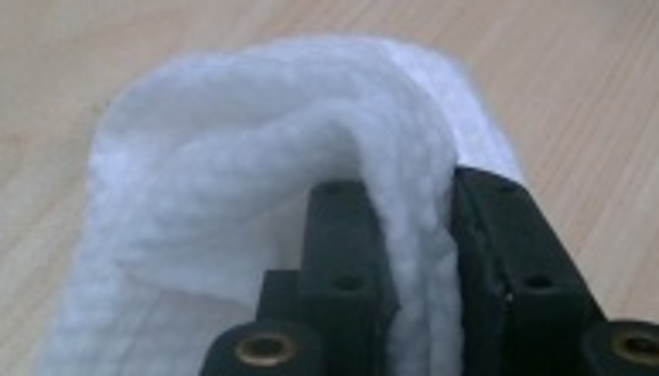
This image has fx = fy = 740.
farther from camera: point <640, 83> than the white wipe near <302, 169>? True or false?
true

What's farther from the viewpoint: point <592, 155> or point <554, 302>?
point <592, 155>

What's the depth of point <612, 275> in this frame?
0.137 m

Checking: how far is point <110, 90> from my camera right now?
0.133 m

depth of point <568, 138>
0.153 m

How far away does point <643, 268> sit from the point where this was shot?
0.139 m

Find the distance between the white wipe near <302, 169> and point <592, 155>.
0.080 m

